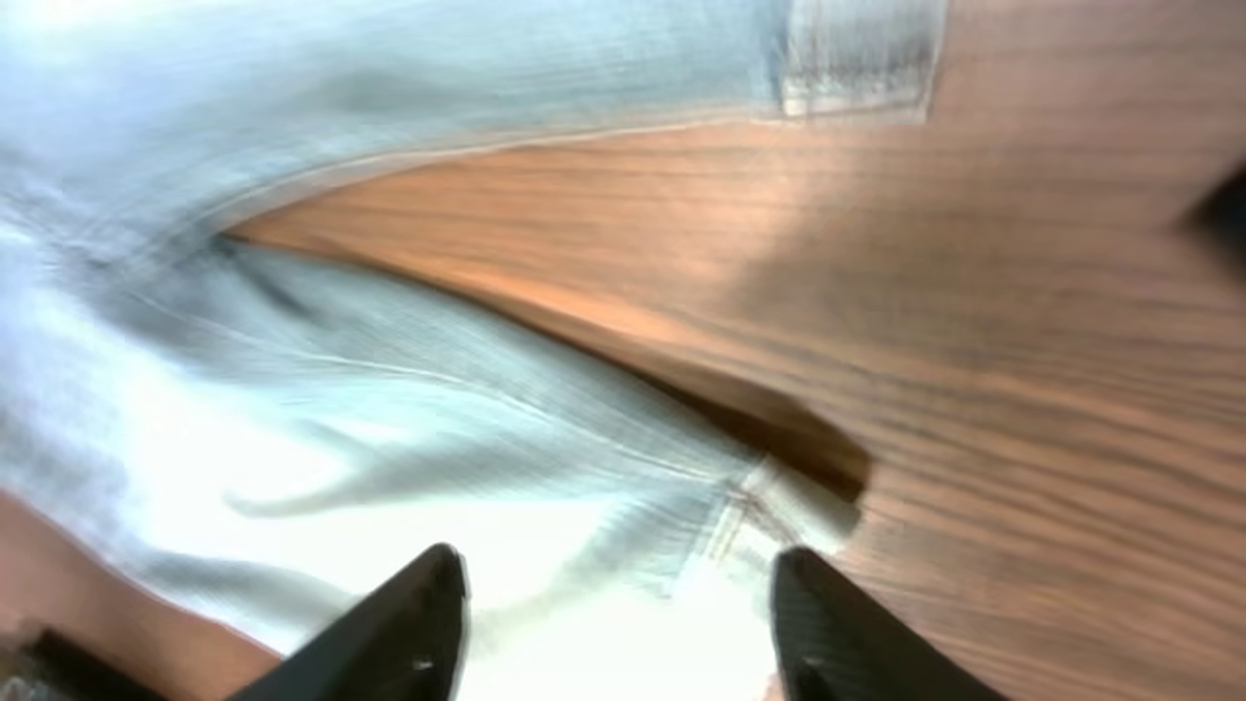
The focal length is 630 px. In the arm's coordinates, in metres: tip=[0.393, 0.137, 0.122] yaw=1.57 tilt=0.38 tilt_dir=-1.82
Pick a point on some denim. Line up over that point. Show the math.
Denim: pixel (283, 419)
Spot straight below the gripper: (757, 340)
Gap right in the picture ~ -0.224 m
Gap up in the picture ~ -0.070 m
Picture right, in the arm's axes = (cos(yaw), sin(yaw)) = (cos(1.57), sin(1.57)) = (0.001, 1.000)
Picture up, in the arm's axes = (-sin(yaw), cos(yaw)) = (-1.000, 0.001)
Move = gap right * picture right + gap up * picture up = -0.224 * (0.001, 1.000) + (-0.070) * (-1.000, 0.001) = (0.070, -0.224) m
Goal = tip + move = (0.393, 0.137) + (0.070, -0.224) = (0.463, -0.087) m
Length of the move = sqrt(0.070**2 + (-0.224)**2) = 0.235 m
Lined up before moving (within 0.02 m)? 0.235 >= 0.02, so no
